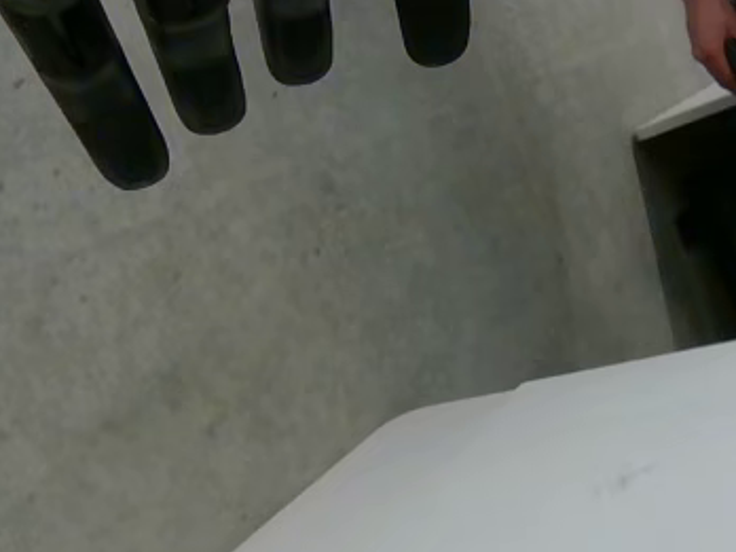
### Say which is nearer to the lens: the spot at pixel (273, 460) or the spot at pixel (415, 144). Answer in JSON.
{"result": "spot at pixel (273, 460)"}

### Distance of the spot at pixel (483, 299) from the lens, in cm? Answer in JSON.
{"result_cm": 116.6}

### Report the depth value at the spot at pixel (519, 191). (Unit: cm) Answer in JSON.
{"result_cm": 130.7}

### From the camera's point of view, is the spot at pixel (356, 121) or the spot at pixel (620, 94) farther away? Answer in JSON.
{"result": "spot at pixel (620, 94)"}

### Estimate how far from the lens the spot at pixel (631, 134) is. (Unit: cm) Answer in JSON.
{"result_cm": 169.0}

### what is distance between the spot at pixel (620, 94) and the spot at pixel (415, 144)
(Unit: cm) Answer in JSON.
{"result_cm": 74.7}

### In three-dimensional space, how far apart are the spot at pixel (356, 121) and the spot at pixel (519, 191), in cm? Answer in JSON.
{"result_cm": 35.9}

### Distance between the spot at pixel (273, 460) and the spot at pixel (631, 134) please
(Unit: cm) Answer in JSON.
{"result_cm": 116.7}

